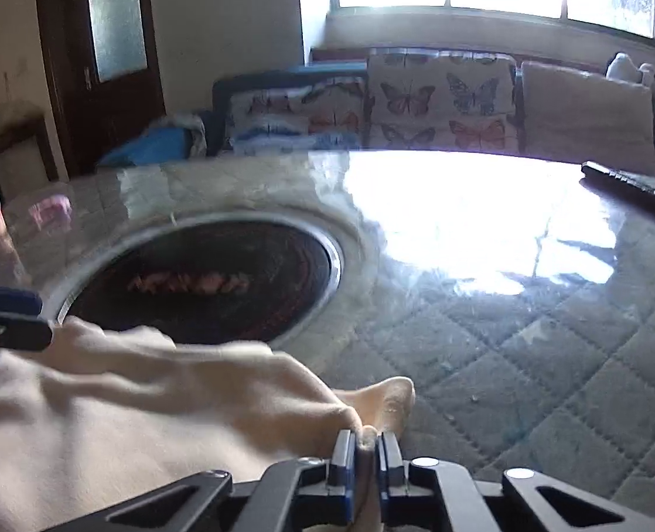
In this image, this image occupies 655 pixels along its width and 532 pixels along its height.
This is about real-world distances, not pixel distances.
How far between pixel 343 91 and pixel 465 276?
5.342 ft

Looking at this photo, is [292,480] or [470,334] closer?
[292,480]

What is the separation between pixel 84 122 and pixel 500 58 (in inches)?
98.74

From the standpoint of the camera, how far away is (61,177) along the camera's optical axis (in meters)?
2.502

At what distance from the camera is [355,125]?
1763 millimetres

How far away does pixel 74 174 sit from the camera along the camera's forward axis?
2.509 metres

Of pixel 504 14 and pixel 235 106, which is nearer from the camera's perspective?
pixel 235 106

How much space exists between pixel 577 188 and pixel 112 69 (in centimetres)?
285.1

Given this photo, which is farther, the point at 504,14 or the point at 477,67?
the point at 504,14

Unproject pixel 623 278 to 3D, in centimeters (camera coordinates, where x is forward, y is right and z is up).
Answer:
(28.5, 23.0, -0.1)

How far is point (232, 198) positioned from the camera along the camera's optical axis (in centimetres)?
48.6

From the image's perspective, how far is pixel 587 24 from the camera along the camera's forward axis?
2016 mm

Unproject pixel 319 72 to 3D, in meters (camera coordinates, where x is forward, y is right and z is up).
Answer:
(1.805, -0.051, 0.863)

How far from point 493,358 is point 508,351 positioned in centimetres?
1.2

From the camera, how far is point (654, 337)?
224 millimetres

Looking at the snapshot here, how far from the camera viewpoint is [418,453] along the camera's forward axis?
0.575ft

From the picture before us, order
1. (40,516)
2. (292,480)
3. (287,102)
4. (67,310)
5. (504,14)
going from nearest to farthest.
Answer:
(292,480) → (40,516) → (67,310) → (287,102) → (504,14)

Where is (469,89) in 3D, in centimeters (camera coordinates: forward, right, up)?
(158.6, 54.6, 72.6)

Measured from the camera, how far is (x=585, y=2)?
1993 millimetres

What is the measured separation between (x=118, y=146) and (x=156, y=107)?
1.701ft

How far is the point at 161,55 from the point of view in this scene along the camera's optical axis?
6.573 feet

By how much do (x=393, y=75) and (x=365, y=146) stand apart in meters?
0.324

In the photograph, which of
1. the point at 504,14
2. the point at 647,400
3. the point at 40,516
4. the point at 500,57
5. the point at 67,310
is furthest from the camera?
the point at 504,14
